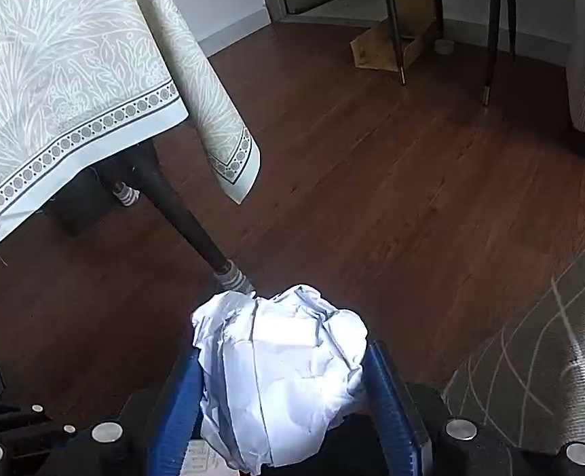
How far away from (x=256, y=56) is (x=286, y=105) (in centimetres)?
55.4

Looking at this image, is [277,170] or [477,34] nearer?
[277,170]

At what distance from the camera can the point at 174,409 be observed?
0.088 meters

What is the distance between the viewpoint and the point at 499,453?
6.4cm

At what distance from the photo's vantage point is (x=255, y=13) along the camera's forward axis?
1.982 meters

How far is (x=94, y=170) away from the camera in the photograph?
1026 millimetres

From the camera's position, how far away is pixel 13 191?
1.193 ft

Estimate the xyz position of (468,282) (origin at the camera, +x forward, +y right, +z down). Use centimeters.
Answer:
(72.5, 32.8, 8.2)

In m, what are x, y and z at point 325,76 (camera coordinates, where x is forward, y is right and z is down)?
(1.430, 0.121, -0.584)

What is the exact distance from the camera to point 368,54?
4.639 feet

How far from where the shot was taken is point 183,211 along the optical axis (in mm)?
652

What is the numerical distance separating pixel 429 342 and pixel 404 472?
2.116ft

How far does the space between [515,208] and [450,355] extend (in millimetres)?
388

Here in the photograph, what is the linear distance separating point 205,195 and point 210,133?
23.25 inches

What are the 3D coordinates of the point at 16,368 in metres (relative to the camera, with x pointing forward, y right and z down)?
(0.789, -0.646, 0.305)

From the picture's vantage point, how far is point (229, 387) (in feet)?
0.334

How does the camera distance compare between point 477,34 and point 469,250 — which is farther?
point 477,34

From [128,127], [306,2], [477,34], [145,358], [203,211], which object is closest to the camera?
[128,127]

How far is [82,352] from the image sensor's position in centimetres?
79.3

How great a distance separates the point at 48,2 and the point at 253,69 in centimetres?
139.0

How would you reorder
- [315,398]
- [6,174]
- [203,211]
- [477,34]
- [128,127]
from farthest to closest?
1. [477,34]
2. [203,211]
3. [128,127]
4. [6,174]
5. [315,398]

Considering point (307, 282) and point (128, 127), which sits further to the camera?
point (307, 282)
